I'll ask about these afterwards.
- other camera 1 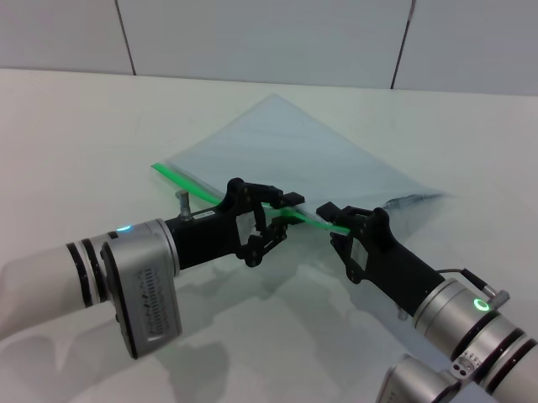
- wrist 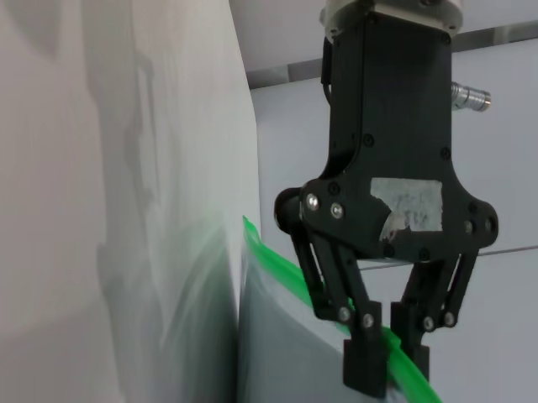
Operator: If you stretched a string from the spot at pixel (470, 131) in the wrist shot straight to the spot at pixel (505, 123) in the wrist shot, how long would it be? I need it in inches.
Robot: 2.0 inches.
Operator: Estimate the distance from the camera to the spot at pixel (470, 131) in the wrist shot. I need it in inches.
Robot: 30.7 inches.
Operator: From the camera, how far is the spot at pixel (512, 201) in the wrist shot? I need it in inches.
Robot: 28.4 inches.
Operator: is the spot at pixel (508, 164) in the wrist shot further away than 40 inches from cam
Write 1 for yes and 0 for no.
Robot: 0
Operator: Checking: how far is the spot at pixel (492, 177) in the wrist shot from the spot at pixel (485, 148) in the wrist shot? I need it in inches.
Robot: 2.0 inches.
